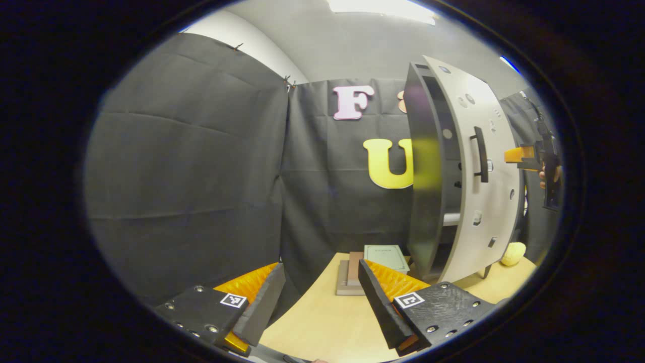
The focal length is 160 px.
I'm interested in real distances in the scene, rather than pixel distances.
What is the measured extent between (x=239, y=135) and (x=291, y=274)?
1.141 m

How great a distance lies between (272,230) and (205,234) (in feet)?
1.525

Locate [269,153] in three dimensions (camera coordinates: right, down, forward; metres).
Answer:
(-0.322, -0.214, 0.955)

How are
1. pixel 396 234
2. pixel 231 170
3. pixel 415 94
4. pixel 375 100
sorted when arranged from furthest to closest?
pixel 375 100 > pixel 396 234 > pixel 231 170 > pixel 415 94

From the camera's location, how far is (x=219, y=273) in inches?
20.58

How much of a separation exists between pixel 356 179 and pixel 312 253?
63.0cm

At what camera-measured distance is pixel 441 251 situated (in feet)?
1.567

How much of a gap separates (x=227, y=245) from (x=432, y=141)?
0.956 metres

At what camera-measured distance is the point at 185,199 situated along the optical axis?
1.455 feet

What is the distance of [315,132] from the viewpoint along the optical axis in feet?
3.441

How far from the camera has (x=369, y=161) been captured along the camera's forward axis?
0.919 m

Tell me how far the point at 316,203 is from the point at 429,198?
0.669 meters

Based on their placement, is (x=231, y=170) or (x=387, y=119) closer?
(x=231, y=170)

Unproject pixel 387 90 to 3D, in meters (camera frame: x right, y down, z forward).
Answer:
(0.498, -0.787, 0.939)

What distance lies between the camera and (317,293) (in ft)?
1.621

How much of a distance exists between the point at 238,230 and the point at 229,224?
0.214 ft

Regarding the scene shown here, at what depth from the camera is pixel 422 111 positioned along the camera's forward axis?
454mm

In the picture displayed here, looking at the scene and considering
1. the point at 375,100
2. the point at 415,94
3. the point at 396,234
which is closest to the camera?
the point at 415,94

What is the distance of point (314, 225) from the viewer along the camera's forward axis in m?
0.992

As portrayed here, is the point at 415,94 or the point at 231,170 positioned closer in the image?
the point at 415,94

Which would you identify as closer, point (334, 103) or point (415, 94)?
point (415, 94)

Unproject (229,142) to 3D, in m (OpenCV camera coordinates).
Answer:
(-0.443, -0.225, 0.668)

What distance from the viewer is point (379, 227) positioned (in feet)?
2.876
